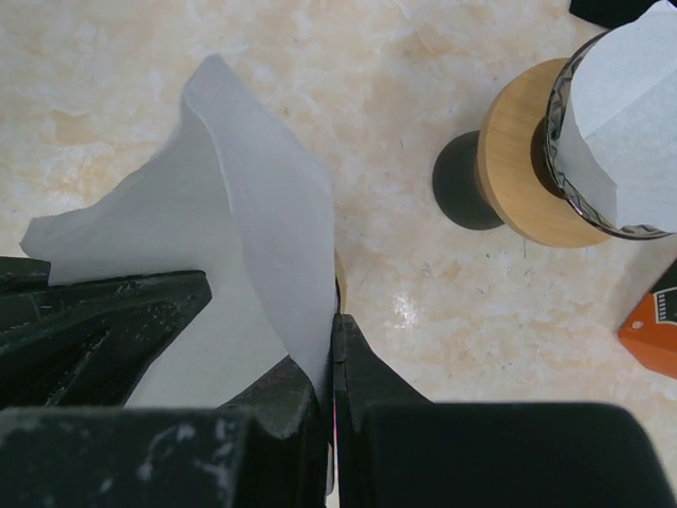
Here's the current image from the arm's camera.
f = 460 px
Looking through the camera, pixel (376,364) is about 10 cm away.
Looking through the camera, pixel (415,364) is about 42 cm away.
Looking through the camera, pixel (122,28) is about 38 cm away.
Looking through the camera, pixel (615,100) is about 22 cm away.
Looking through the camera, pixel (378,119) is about 41 cm away.
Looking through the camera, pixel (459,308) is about 43 cm away.
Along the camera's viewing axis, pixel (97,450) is 3 cm out.
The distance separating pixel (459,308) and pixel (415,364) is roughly 7 cm.
